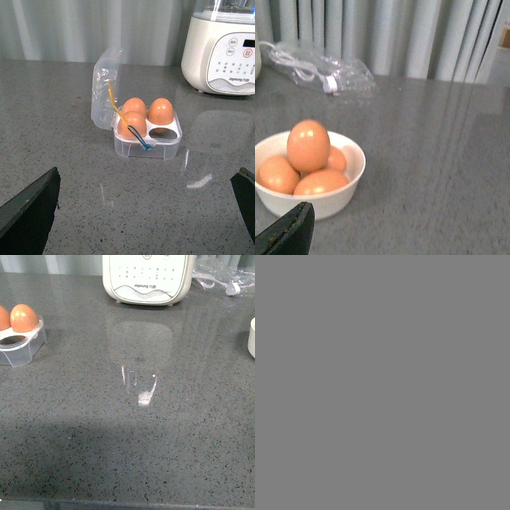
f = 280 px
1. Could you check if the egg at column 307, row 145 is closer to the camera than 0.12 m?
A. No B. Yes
A
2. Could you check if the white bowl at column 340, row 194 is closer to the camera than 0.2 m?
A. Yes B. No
B
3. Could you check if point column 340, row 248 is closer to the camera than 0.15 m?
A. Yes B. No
B
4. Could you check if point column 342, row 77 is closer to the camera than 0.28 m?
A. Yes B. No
B
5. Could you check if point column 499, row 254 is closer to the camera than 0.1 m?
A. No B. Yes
A
